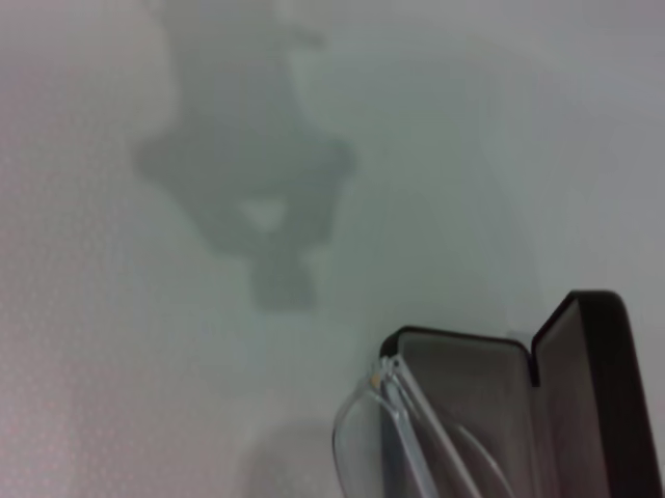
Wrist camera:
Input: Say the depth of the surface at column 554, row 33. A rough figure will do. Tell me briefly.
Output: 43 centimeters or so.
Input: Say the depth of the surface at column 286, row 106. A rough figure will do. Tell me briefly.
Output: 30 centimeters or so.
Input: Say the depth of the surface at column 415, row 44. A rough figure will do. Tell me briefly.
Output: 37 centimeters or so.
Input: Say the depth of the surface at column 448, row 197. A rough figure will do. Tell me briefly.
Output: 33 centimeters or so.
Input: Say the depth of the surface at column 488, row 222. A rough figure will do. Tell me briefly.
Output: 33 centimeters or so.
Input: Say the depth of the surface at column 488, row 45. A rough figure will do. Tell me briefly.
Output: 40 centimeters or so.
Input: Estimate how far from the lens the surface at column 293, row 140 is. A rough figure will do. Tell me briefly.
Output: It's 30 centimeters away.
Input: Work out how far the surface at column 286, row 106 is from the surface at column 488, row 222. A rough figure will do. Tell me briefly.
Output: I'd say 12 centimeters.
